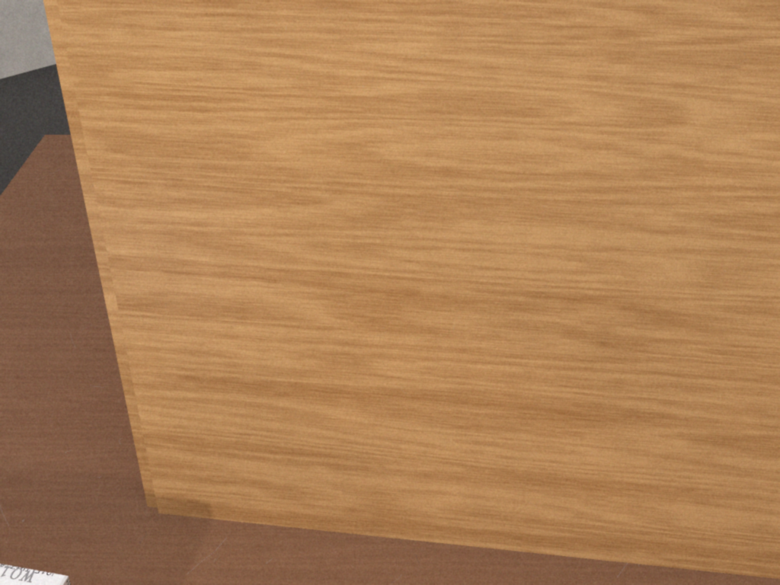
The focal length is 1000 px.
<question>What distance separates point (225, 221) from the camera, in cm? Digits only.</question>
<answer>39</answer>
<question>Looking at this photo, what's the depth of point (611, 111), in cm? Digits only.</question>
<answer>34</answer>
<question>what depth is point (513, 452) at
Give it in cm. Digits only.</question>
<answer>43</answer>
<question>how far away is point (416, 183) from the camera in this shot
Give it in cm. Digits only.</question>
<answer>37</answer>
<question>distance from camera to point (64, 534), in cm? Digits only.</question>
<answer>48</answer>
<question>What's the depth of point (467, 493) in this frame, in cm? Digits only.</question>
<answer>45</answer>
